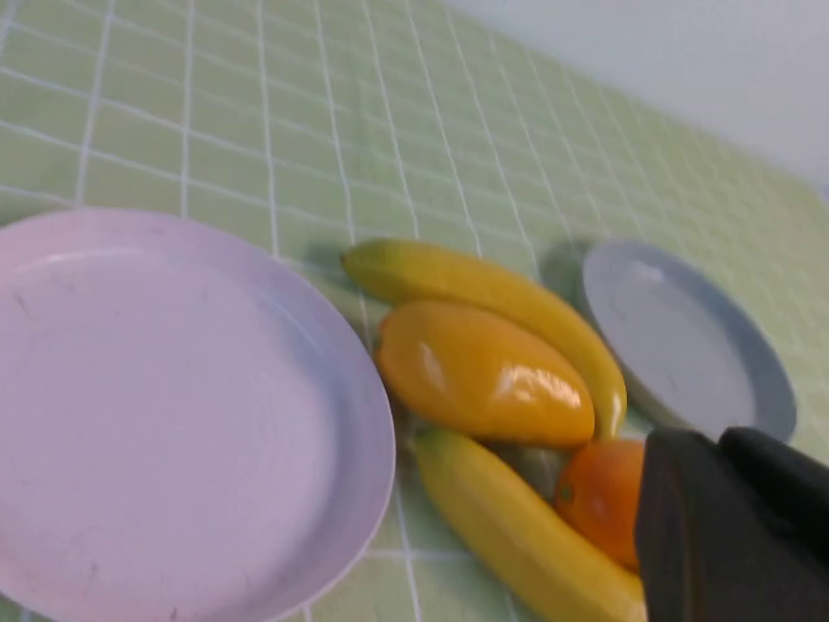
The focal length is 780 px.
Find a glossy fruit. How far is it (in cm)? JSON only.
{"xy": [479, 376], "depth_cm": 34.6}
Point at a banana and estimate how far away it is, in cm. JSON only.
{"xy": [398, 271], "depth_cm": 40.0}
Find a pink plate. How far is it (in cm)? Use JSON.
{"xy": [197, 434], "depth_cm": 31.1}
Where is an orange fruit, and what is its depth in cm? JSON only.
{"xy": [600, 482], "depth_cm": 35.1}
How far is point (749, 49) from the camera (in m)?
0.836
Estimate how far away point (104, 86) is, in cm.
41.1
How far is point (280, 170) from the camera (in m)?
0.445
